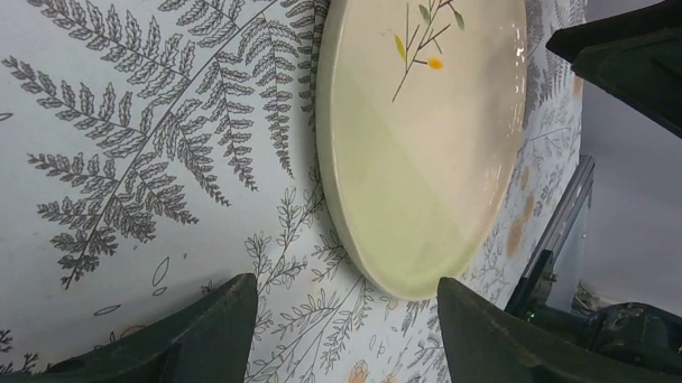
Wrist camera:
Find the left/right offset of the cream-green plate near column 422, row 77 relative to the tips of the gripper. Reply in plain English.

3.6 centimetres to the right to line up with the cream-green plate.

How far in the gripper's pointing direction does the cream-green plate lie beyond the fingertips? Reply in plain English.

Estimated 11.3 centimetres.

